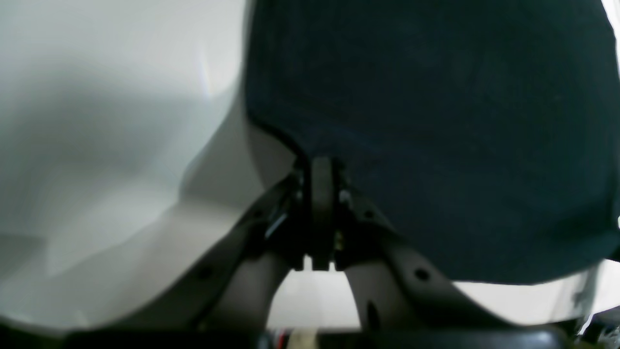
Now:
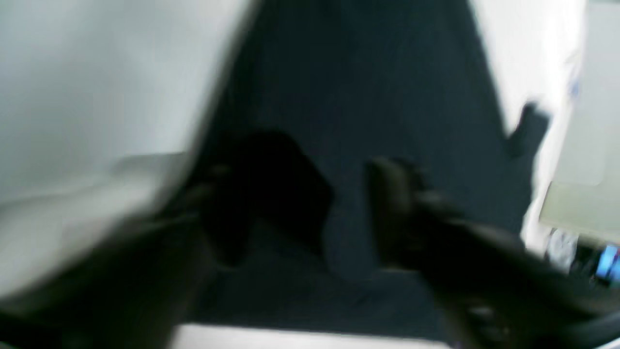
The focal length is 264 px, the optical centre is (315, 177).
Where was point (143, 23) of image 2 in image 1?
out of view
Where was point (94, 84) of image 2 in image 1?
out of view
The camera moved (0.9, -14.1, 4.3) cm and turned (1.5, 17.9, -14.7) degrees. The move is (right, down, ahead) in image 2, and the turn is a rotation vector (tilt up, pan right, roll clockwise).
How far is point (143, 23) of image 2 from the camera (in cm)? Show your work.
Same point in image 1: out of view, so can't triangulate
Depth ≈ 11.2 cm
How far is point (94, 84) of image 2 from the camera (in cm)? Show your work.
Same point in image 1: out of view, so can't triangulate
Depth ≈ 10.5 cm
